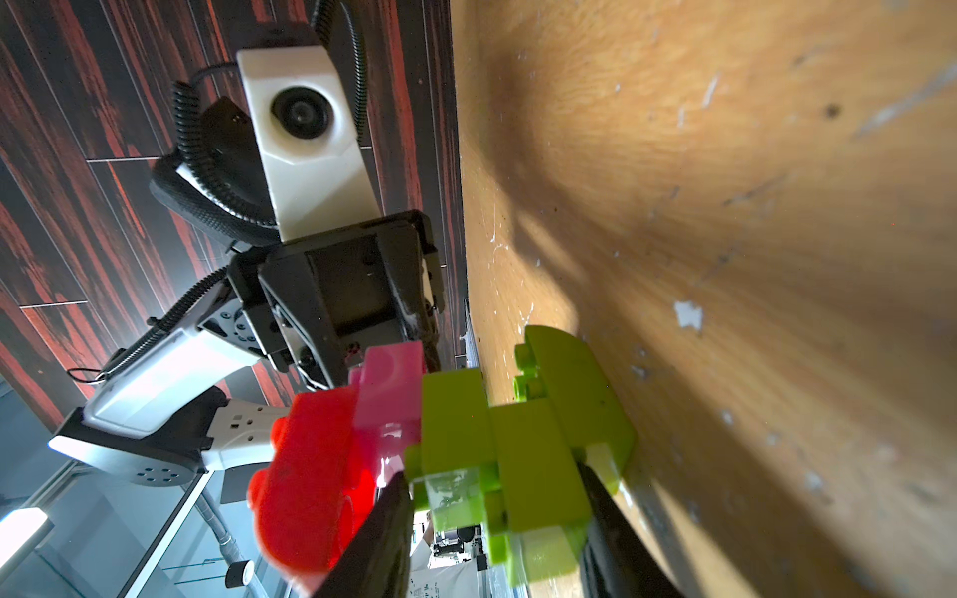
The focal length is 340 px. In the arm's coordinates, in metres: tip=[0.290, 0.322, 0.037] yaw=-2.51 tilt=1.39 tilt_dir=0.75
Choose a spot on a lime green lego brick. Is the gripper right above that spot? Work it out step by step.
Lime green lego brick: at (543, 489)
Spot straight below the gripper: (484, 487)
Offset right in the picture ≈ 0.013 m
Offset up in the picture ≈ 0.020 m
Picture right, in the arm's axes = (cos(yaw), sin(yaw)) = (cos(-2.51), sin(-2.51)) = (-0.807, -0.590)
Picture up, in the arm's axes = (-sin(yaw), cos(yaw)) = (0.590, -0.807)
Move = offset right × picture right + offset up × picture up = 0.013 × (-0.807, -0.590) + 0.020 × (0.590, -0.807) = (0.001, -0.024) m
Target = tip + move = (0.290, 0.322) + (0.001, -0.024) = (0.291, 0.298) m
Distance to move = √(0.001² + (-0.024)²) = 0.024 m
Lined up (within 0.02 m)? 0.024 ≥ 0.02, so no
